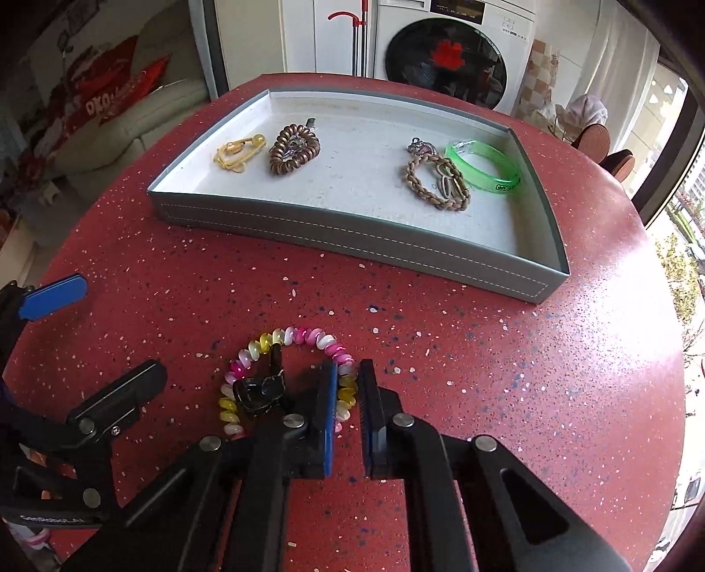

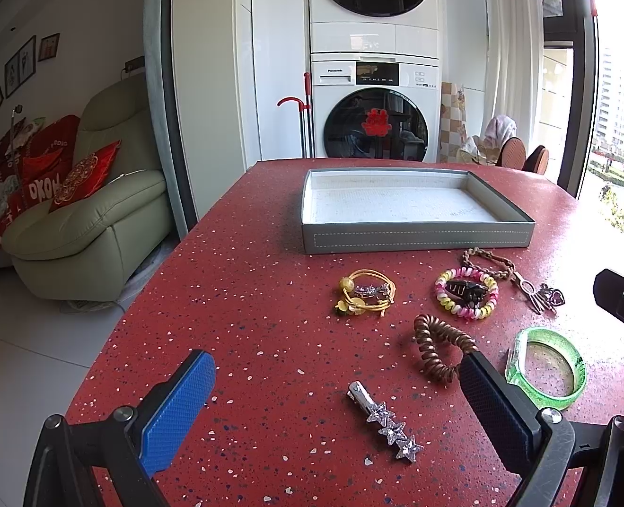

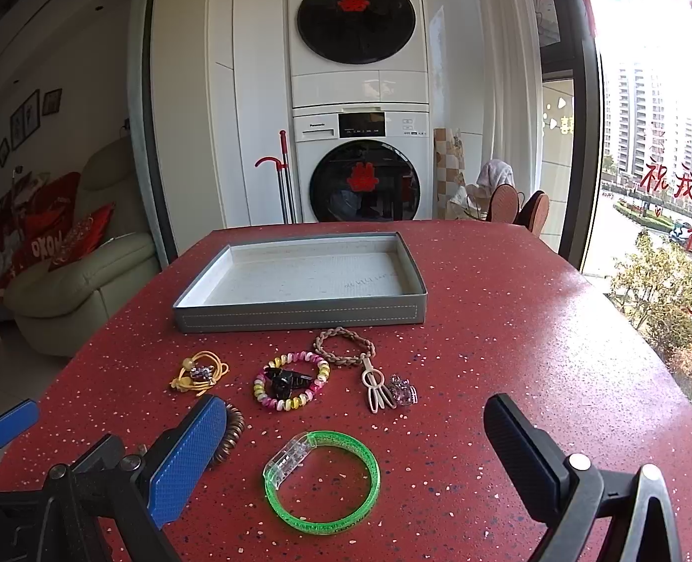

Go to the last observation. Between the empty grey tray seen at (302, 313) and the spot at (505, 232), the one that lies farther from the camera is the spot at (505, 232).
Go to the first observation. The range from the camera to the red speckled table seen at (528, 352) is 0.13 m.
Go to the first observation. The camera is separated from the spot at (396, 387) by 0.13 m.
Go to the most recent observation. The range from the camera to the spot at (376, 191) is 1.32 m.
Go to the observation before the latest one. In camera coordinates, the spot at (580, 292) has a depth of 0.22 m.
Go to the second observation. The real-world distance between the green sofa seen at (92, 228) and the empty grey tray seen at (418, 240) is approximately 0.97 m.
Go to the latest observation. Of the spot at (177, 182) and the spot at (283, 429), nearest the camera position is the spot at (283, 429).
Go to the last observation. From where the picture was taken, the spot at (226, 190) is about 1.14 m away.
